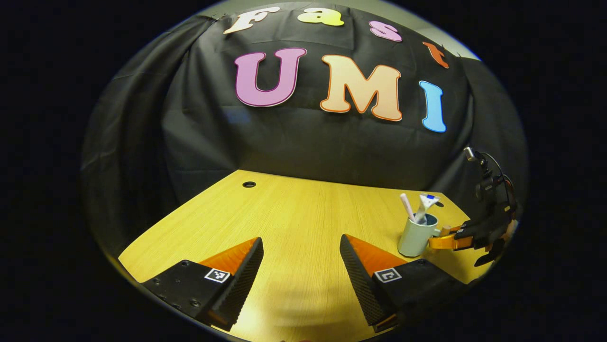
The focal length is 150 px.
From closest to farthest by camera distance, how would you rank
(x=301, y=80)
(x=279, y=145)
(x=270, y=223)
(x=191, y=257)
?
(x=191, y=257)
(x=270, y=223)
(x=301, y=80)
(x=279, y=145)

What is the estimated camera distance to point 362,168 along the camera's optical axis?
1.876ft

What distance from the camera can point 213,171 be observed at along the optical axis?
0.596 meters

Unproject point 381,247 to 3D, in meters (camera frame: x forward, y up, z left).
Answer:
(0.300, -0.204, -0.196)

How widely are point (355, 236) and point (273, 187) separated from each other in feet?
1.109

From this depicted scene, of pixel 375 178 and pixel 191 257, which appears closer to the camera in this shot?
pixel 191 257

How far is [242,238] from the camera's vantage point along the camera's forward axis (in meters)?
0.302

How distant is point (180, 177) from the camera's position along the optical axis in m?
0.587

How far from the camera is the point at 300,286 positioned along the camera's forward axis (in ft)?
0.671

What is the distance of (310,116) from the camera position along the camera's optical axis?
1.654ft

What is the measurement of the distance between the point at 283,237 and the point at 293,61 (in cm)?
63.1

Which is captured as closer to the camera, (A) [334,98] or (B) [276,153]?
(A) [334,98]

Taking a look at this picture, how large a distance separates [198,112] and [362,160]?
0.729 meters

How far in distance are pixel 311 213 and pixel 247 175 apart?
35.0cm

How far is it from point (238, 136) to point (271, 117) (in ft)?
0.546

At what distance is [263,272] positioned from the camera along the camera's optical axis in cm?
22.5

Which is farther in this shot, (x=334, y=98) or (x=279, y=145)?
(x=279, y=145)

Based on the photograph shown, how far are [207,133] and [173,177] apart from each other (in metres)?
0.352

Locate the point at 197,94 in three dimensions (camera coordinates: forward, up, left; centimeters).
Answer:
(45.1, 39.6, 45.6)

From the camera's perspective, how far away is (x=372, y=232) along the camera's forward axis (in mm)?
355

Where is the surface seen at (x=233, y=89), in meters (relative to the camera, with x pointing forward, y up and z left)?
(0.467, 0.386, 0.274)

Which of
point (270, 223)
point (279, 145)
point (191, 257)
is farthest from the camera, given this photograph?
point (279, 145)

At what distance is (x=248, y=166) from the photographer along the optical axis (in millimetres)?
634
